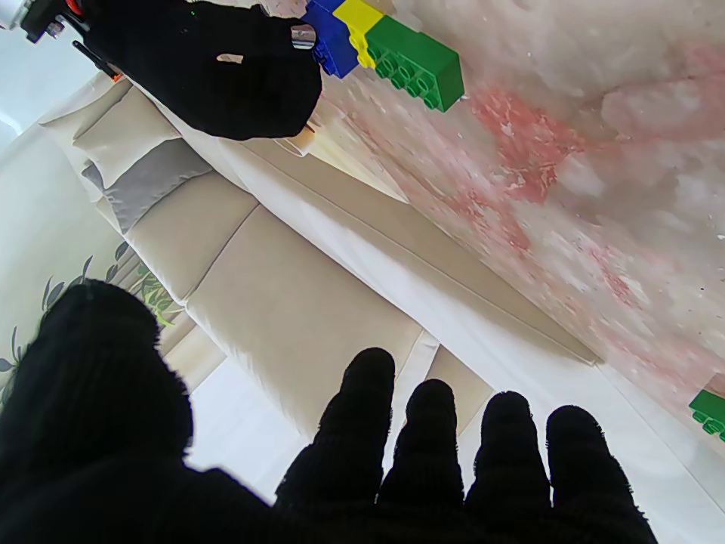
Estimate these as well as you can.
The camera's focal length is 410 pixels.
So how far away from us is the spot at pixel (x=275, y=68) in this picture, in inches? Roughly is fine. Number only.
11
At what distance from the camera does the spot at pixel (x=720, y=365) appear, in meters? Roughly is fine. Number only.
0.27
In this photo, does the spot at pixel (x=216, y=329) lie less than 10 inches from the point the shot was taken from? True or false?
false
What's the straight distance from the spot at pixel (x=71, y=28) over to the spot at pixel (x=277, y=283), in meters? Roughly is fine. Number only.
0.43
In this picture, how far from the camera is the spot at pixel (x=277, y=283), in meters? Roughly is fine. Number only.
0.66
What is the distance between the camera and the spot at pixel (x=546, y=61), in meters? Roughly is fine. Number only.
0.18
